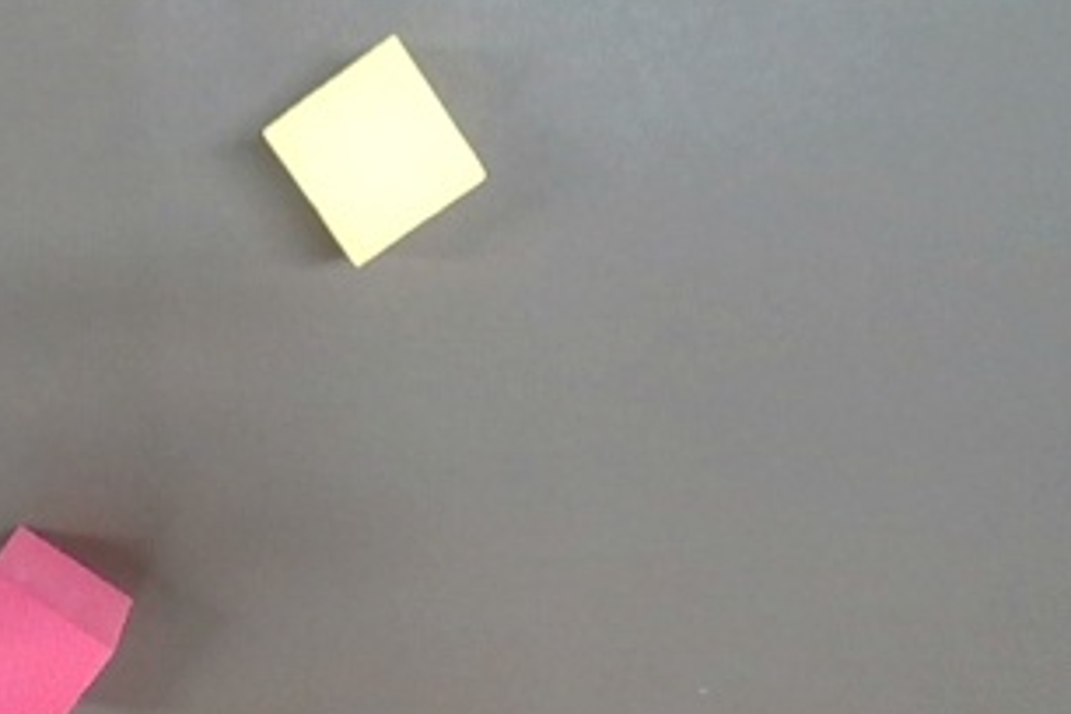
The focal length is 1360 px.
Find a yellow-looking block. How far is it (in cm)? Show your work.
Location: (372, 148)
Edge pixels: (326, 81), (422, 219)
Apparent size = sqrt((422 - 326)**2 + (219 - 81)**2) = 168 px
Real size ~ 6.2 cm
Depth = focal length * real size / apparent size = 1360 * 6.2 / 168 = 50.2 cm
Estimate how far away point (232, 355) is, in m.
0.580
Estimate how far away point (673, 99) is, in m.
0.562
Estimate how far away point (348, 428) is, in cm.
59.0
